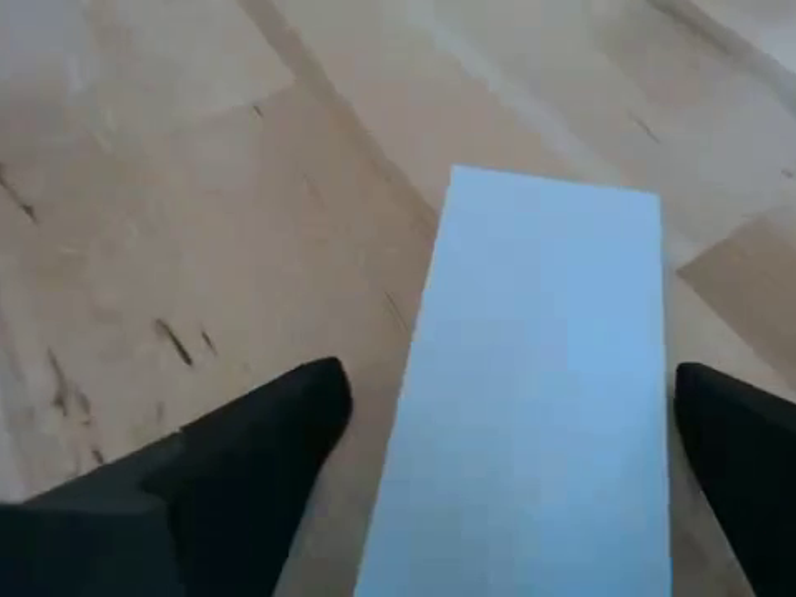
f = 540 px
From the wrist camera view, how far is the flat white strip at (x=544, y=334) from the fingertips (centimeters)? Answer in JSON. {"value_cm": 1.4}
